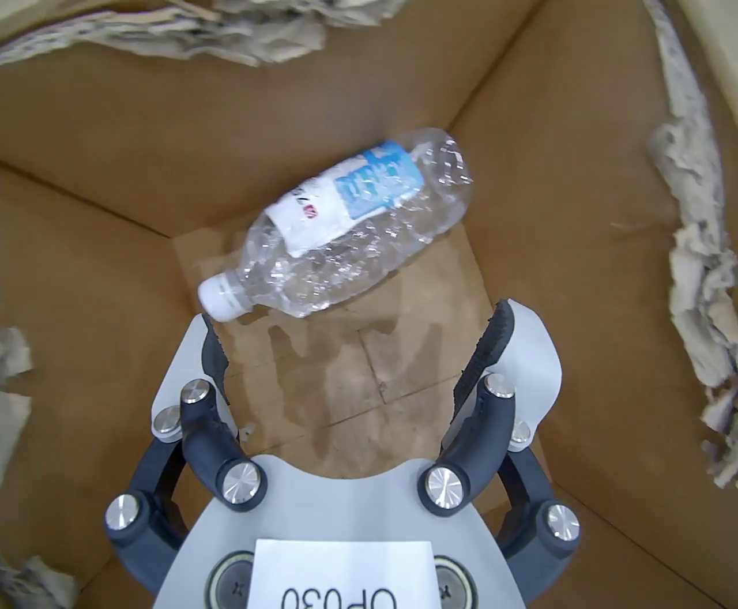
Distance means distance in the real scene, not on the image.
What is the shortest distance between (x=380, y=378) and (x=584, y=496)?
0.520ft

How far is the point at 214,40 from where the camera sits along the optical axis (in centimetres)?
8.2

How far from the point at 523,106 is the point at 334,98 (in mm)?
89

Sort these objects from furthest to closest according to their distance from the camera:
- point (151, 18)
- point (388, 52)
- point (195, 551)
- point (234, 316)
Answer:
point (234, 316)
point (388, 52)
point (151, 18)
point (195, 551)

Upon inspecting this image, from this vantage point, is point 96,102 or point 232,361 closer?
point 96,102

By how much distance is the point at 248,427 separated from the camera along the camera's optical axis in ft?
0.661

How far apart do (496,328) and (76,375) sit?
0.155 m

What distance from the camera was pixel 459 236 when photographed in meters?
0.216

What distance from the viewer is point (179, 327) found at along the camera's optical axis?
183mm

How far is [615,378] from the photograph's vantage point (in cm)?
13.6

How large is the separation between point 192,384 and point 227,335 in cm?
12.7

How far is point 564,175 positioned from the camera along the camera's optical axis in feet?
0.374

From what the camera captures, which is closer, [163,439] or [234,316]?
[163,439]

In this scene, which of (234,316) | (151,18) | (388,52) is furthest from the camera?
(234,316)

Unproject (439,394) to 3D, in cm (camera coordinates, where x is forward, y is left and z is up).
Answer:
(21.3, -6.6, -7.6)

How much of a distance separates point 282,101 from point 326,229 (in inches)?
2.62

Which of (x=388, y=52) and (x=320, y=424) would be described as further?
(x=320, y=424)

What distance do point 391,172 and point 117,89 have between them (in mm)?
127

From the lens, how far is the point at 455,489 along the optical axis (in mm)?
55

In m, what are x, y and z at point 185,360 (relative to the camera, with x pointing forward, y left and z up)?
(0.093, 0.056, -0.022)

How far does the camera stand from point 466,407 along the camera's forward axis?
0.075 m

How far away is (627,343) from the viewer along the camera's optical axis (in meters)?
0.121

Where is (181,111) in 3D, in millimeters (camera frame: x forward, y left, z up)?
(114, 71, 78)
